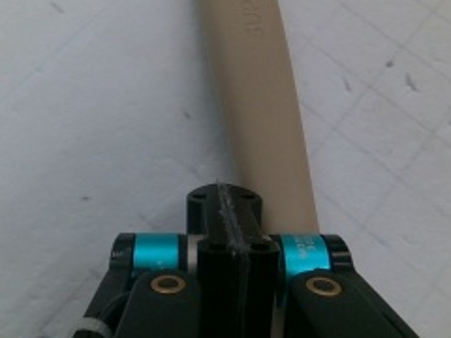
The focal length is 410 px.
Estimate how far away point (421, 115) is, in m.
0.126
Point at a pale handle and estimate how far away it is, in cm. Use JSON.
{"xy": [239, 8], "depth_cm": 9.9}
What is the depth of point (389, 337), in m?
0.058
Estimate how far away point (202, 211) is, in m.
0.089
